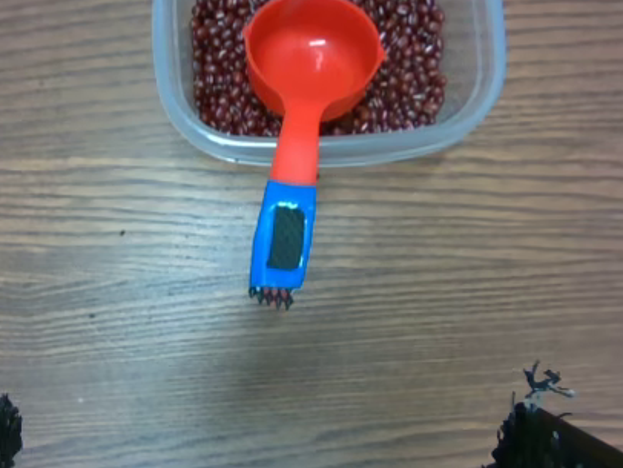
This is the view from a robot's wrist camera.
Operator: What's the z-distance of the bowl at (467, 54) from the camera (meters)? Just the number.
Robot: 0.243
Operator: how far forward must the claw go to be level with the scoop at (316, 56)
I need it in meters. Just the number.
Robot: 0.208
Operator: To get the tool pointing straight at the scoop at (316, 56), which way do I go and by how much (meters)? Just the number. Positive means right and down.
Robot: (0.027, -0.053)
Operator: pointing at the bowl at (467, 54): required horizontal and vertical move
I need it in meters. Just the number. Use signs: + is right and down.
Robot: (0.099, -0.055)
